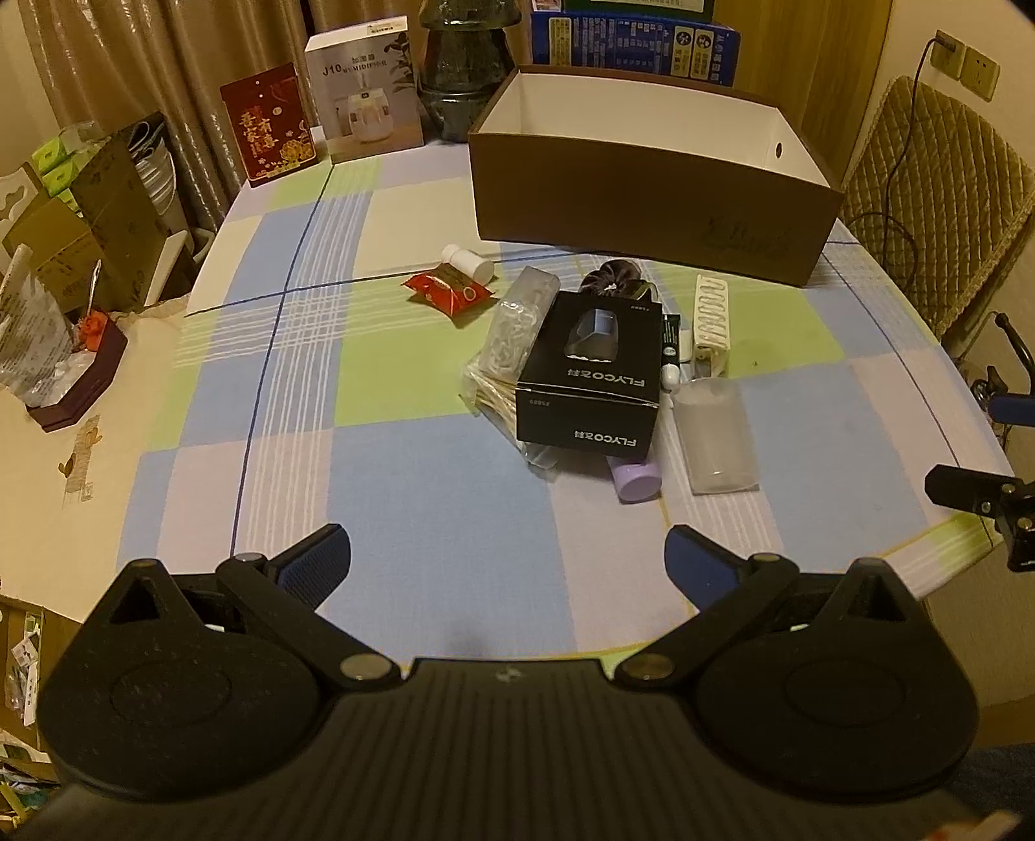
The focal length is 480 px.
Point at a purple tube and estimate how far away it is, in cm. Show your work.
Pixel: (634, 479)
Endpoints: (612, 480), (662, 480)
Span in pixels = 662 − 612 = 50 px
Real span ≈ 3.1 cm
Depth = focal length × real span ÷ span in pixels = 480 × 3.1 ÷ 50 = 29.8 cm
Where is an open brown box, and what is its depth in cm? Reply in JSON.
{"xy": [647, 188], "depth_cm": 37.1}
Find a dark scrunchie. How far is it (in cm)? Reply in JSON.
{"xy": [612, 272], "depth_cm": 37.4}
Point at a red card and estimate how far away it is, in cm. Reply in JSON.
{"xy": [269, 133], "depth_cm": 50.8}
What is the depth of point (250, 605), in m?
0.073
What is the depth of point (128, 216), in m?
0.900
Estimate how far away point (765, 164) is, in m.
0.513
